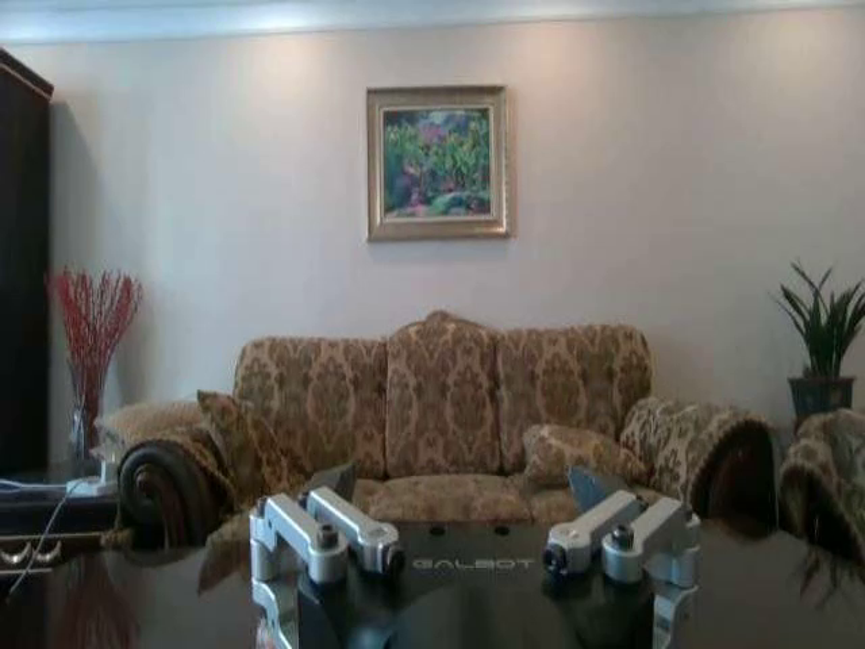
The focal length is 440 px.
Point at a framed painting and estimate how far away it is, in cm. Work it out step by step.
Pixel: (437, 145)
Endpoints: (367, 164), (508, 161)
Size in pixels = sqrt((508 - 367)^2 + (164 - 161)^2) = 141 px
True size ≈ 79.5 cm
Depth = focal length * true size / size in pixels = 440 * 79.5 / 141 = 248.1 cm
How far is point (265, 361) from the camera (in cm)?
214.6
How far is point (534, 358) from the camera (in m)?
2.138
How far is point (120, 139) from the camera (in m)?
2.502
